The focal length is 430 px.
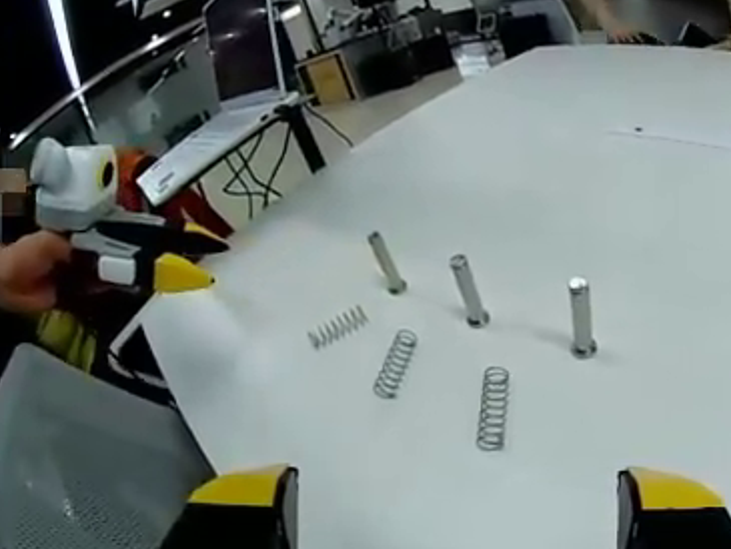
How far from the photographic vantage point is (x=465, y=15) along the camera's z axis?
476.9 cm

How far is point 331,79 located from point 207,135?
4746mm

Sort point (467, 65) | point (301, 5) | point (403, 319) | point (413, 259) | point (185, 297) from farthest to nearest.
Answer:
point (301, 5) → point (467, 65) → point (185, 297) → point (413, 259) → point (403, 319)

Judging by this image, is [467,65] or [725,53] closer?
[725,53]

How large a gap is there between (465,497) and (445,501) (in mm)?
11

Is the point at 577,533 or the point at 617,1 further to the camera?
the point at 617,1

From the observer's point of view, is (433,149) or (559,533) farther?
(433,149)

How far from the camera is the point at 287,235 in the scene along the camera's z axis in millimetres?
569

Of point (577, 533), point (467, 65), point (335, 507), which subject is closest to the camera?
point (577, 533)

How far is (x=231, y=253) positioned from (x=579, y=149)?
49.7cm

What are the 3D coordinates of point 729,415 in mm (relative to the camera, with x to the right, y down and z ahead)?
(195, 78, 158)

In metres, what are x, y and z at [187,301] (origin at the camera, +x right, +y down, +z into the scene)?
(-0.247, 0.034, 0.546)

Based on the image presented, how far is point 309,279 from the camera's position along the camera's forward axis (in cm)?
45.2

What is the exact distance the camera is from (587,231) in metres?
0.33

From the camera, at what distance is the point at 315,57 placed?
4874mm

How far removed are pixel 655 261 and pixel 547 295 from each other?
0.09m

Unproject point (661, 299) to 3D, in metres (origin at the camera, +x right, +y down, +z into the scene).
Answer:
(0.203, 0.016, 0.241)

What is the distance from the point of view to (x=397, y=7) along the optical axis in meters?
4.87

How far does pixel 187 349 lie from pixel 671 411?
459 millimetres

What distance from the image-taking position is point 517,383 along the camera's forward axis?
0.25m

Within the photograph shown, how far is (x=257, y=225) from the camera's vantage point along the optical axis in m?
0.65

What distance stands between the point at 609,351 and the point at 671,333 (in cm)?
4.5

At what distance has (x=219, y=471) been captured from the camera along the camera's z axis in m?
0.29
